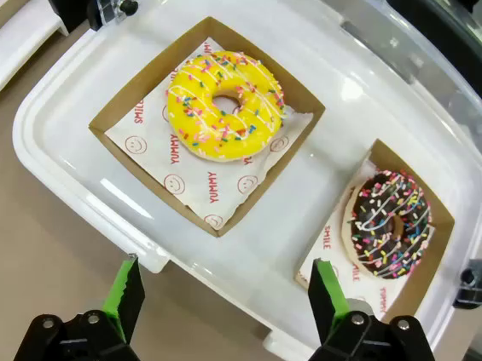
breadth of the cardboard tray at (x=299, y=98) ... 13.5 cm
